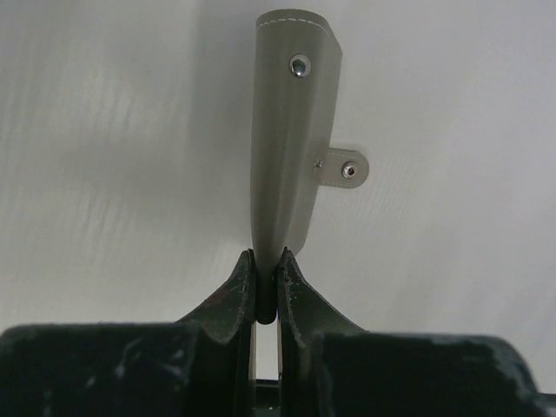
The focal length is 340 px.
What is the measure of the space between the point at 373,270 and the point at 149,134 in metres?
0.159

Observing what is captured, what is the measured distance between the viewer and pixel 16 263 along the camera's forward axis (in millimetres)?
161

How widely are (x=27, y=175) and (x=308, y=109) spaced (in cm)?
12.9

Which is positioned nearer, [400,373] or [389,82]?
[400,373]

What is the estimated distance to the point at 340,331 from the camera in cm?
7.1

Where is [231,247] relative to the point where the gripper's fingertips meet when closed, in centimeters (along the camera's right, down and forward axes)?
(-2.2, 0.0, 4.1)

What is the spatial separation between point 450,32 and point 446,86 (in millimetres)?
28

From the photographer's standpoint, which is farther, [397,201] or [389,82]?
[397,201]

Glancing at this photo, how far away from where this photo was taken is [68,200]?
15.9 cm

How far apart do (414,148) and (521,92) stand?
3.22 inches

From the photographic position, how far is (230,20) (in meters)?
0.154

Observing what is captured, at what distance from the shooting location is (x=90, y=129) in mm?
152

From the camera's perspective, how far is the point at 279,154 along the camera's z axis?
11.5 centimetres

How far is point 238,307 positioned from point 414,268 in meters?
0.182

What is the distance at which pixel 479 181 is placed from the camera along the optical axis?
8.89 inches

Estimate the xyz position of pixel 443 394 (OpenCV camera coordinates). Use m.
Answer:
(0.015, 0.016, 0.030)

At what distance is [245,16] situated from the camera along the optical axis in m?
0.155

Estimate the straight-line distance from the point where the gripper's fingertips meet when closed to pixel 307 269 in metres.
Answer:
0.066

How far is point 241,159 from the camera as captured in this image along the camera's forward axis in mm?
176

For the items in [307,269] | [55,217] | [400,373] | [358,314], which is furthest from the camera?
[358,314]

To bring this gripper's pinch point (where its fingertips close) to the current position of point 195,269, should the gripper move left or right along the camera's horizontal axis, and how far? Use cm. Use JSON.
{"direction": "left", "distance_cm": 4.2}

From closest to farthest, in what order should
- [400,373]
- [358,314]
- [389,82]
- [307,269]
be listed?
1. [400,373]
2. [389,82]
3. [307,269]
4. [358,314]

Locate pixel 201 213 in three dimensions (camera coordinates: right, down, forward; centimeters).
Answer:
(-4.0, 0.1, 17.9)

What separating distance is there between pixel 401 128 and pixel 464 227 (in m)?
0.092

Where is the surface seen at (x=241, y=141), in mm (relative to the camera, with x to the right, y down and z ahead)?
(-19, -36, 173)

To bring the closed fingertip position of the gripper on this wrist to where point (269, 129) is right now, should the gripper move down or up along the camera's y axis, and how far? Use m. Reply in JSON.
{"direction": "up", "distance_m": 0.047}

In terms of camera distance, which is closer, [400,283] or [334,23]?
[334,23]
